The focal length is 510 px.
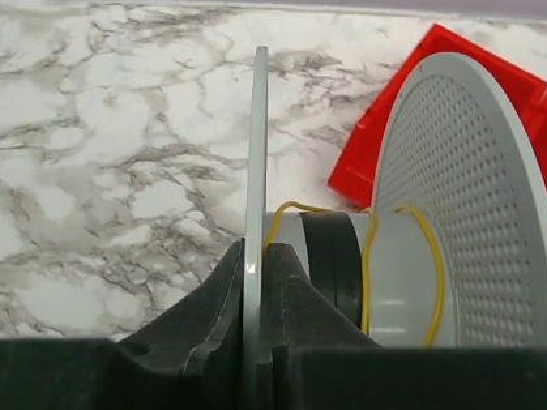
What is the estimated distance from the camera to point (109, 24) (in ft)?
1.93

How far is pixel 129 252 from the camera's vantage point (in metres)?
0.48

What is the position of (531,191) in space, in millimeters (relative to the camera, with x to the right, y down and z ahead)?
(61, -3, 118)

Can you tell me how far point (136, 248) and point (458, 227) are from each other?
372 mm

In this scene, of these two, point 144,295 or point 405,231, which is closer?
point 405,231

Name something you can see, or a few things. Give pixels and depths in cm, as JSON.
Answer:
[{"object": "grey spool", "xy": [465, 200], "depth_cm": 15.3}]

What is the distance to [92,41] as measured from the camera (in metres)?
0.58

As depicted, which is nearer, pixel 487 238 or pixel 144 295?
pixel 487 238

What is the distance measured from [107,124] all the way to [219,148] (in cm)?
12.2

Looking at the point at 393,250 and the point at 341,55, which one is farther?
the point at 341,55

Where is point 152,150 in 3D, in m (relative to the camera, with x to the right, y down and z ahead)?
(-0.123, -0.055, 0.519)

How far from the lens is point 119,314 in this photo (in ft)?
1.49

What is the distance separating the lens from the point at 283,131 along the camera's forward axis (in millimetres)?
526

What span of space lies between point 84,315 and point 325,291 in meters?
0.35

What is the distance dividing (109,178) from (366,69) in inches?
11.60

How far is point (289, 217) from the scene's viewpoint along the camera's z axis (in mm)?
180

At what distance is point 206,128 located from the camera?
0.53 meters

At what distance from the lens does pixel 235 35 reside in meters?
0.58
